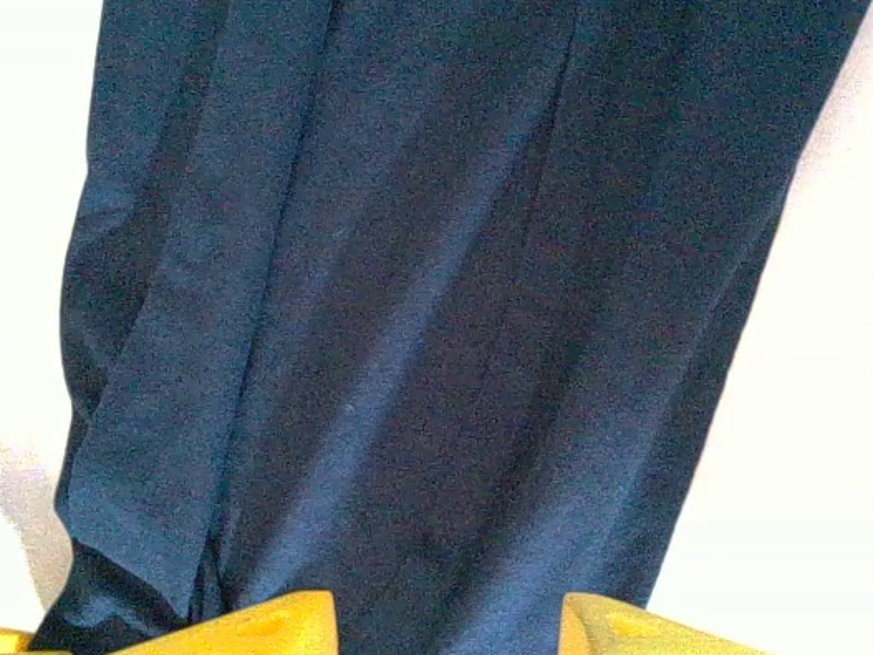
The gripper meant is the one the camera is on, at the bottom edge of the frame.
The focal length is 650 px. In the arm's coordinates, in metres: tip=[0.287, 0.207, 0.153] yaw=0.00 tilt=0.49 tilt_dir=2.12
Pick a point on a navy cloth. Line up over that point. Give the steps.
Navy cloth: pixel (414, 259)
Where the gripper would land: (549, 472)
Error right in the image ≈ -0.048 m
Error up in the image ≈ 0.072 m
Image right, in the arm's axes = (cos(yaw), sin(yaw)) = (cos(0.00), sin(0.00)) = (1.000, 0.000)
Image up, in the arm's axes = (-sin(yaw), cos(yaw)) = (0.000, 1.000)
Move = error right · image right + error up · image up = -0.048 · (1.000, 0.000) + 0.072 · (0.000, 1.000) = (-0.048, 0.072) m
New position = tip + move = (0.287, 0.207) + (-0.048, 0.072) = (0.239, 0.279) m
Length of the move = √((-0.048)² + 0.072²) = 0.087 m
Lined up to begin with (within 0.02 m)? 0.087 ≥ 0.02, so no
